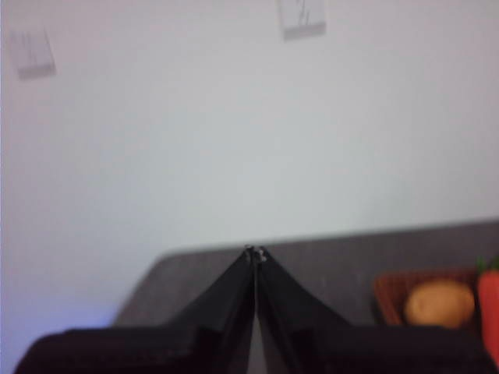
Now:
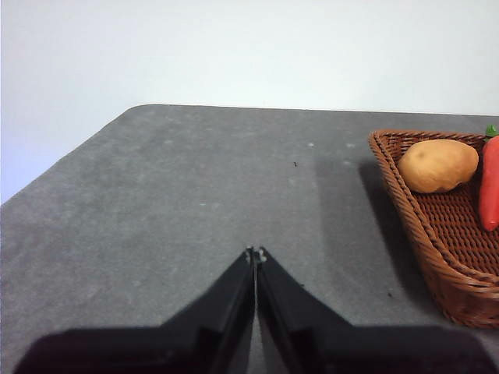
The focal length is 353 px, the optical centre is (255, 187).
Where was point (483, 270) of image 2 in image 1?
out of view
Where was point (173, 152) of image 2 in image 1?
hidden
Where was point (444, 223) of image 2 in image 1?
out of view
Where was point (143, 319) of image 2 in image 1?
out of view
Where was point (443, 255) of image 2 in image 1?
out of view
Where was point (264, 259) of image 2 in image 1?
on the gripper
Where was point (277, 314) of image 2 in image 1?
on the gripper
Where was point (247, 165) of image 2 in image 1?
hidden
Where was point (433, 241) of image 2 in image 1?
out of view
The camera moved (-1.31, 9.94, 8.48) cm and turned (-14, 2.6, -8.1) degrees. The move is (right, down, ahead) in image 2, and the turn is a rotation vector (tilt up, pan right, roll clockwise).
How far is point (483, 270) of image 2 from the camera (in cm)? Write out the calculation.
Match in image 1: out of view, so can't triangulate
Estimated depth ≈ 30.3 cm
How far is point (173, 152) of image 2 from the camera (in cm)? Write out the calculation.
Match in image 1: hidden, so can't triangulate
Estimated depth ≈ 53.5 cm
